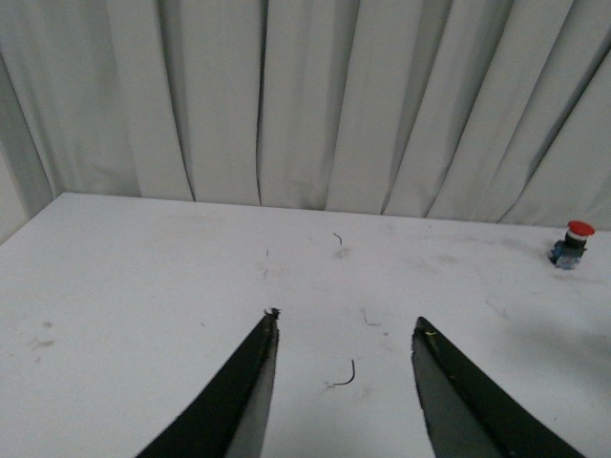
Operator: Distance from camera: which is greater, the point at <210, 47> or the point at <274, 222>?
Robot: I'd go with the point at <274, 222>.
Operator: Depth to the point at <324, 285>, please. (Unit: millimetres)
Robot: I'd estimate 555 mm.
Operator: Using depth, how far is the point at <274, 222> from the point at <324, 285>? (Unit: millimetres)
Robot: About 177 mm, straight-line.
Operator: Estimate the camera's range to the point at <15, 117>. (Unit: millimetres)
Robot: The camera is 578 mm from the point at <15, 117>.
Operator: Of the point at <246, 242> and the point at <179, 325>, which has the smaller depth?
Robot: Going with the point at <179, 325>.
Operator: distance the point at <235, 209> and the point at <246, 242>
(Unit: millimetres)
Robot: Around 106 mm, point to point.
